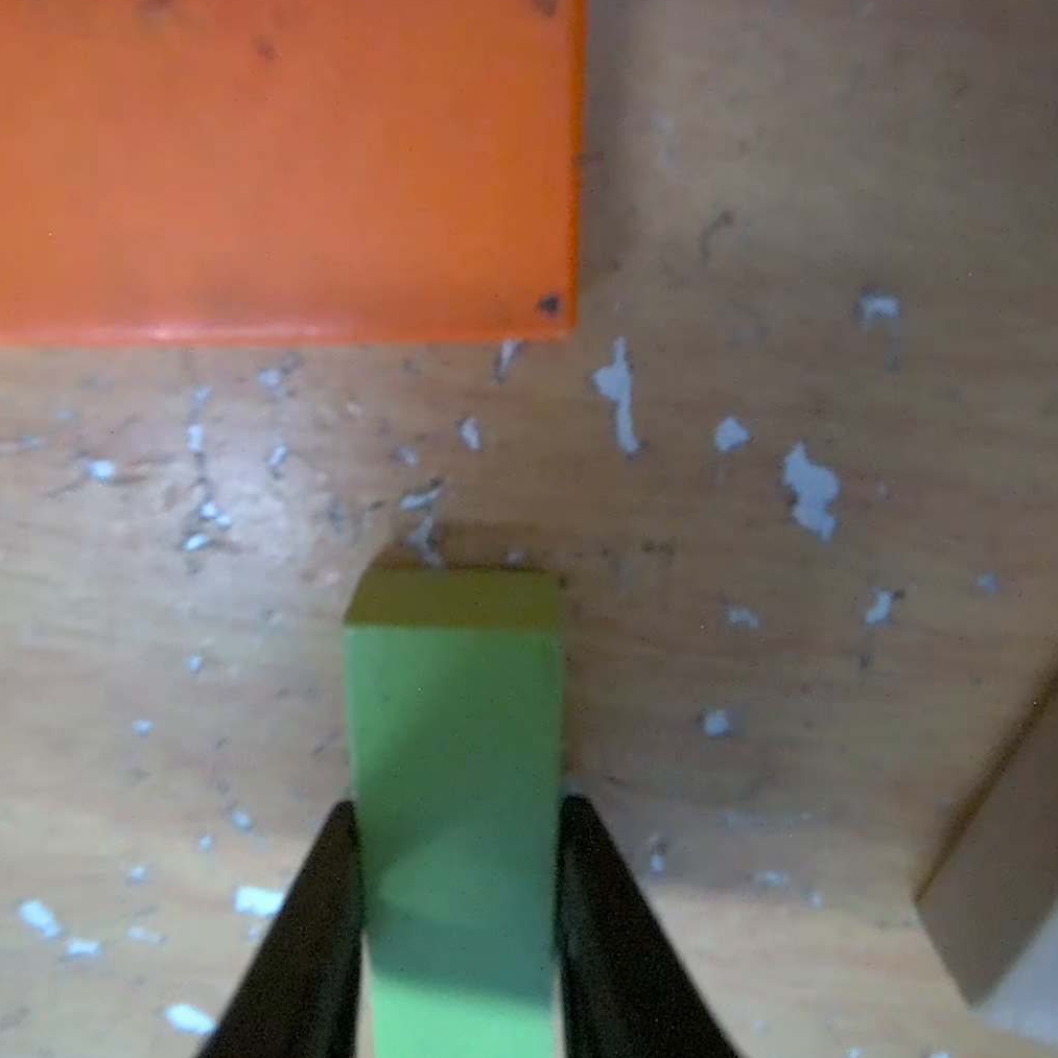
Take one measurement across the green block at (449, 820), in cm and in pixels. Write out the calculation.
True size ~ 2.4 cm
Edge pixels: (357, 820), (558, 820)
Size in the image = 558 - 357 = 201 px
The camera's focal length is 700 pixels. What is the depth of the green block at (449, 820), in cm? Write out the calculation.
Depth = focal length * true size / size in the image = 700 * 2.4 / 201 = 8.4 cm
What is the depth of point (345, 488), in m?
0.09
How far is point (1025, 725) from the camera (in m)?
0.09
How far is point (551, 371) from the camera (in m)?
0.08
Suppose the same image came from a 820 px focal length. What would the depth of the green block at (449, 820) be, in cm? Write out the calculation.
Depth = focal length * true size / size in the image = 820 * 2.4 / 201 = 9.8 cm
